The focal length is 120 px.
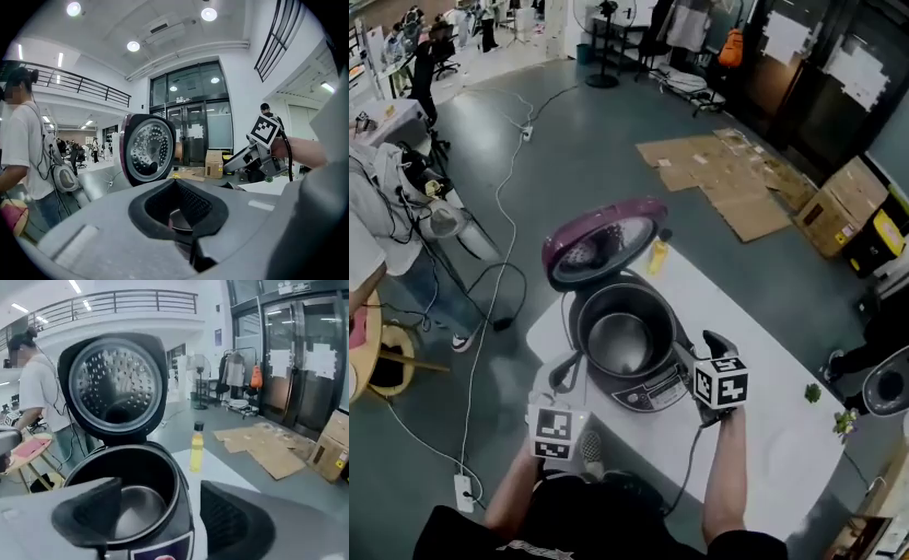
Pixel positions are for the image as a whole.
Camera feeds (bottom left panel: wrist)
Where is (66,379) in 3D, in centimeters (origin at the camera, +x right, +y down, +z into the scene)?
(-24.6, -9.5, 21.9)

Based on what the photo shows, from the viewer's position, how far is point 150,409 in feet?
1.052

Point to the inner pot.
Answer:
(133,507)

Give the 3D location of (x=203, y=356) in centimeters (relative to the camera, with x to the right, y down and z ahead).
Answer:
(97.0, -203.4, 378.6)

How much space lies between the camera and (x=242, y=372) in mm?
2754

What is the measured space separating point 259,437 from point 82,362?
8.066ft

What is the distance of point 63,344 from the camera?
2.445 metres

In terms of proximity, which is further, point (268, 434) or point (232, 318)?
point (232, 318)

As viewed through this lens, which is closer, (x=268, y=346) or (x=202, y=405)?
(x=268, y=346)

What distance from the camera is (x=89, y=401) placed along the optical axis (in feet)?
0.894

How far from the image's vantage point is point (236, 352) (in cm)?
266.5

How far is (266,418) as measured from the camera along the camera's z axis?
263.9 centimetres

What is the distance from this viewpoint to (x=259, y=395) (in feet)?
8.799

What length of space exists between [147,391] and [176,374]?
6.295m

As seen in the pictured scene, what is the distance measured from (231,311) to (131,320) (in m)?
2.738

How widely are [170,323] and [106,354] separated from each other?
3.989m

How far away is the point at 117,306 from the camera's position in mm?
2588
